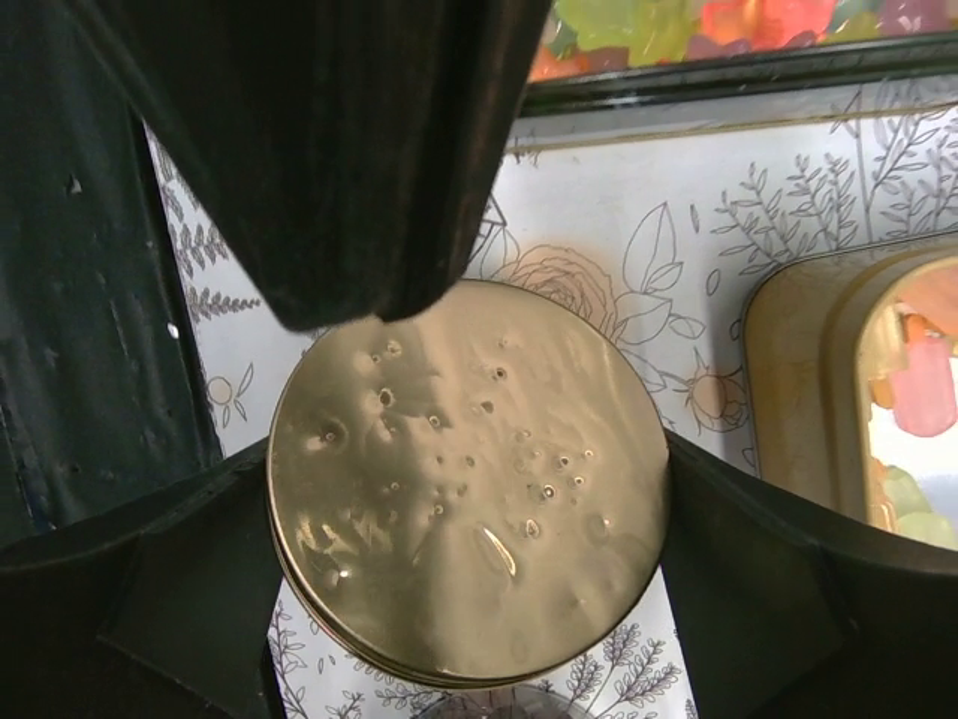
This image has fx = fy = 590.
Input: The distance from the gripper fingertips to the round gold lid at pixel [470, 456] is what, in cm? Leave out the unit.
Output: 3.4
